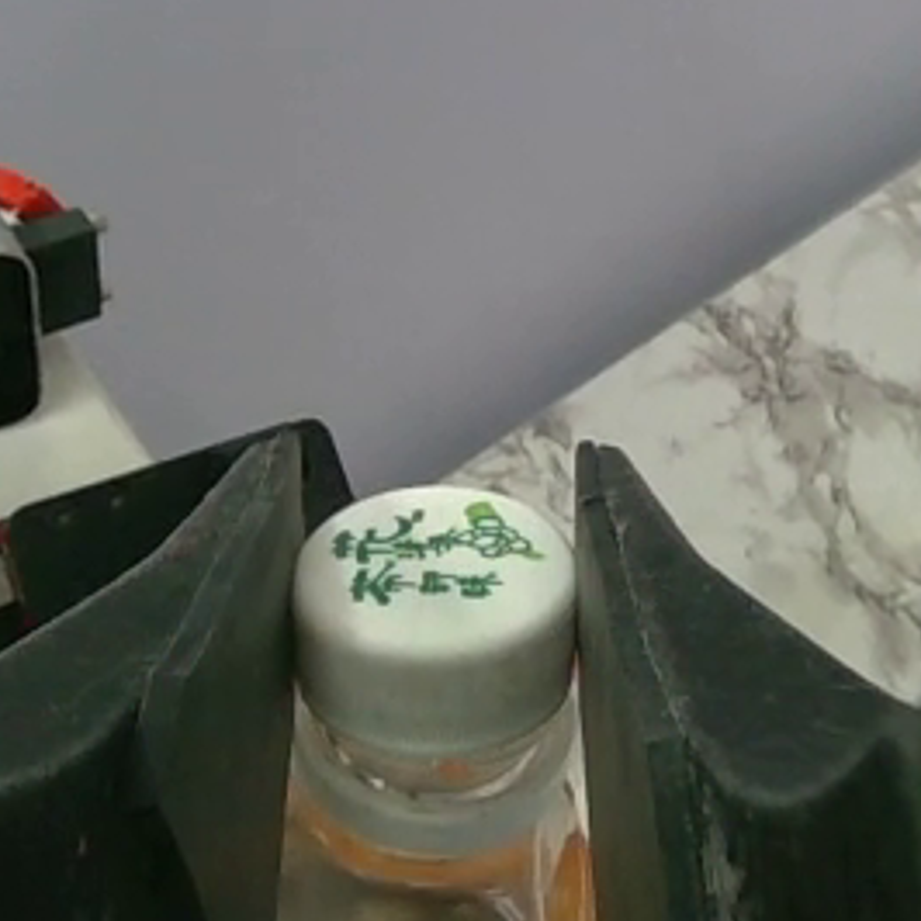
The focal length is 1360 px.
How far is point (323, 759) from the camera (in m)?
0.130
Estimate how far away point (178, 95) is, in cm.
69.3
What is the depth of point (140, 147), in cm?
69.7
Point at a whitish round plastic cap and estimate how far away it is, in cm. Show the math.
Location: (437, 597)
Opposite edges: (434, 486), (434, 756)
Size in the image = 756 - 486 = 270 px
Physical size ~ 2.5 cm
Depth = focal length * physical size / size in the image = 1360 * 2.5 / 270 = 12.6 cm
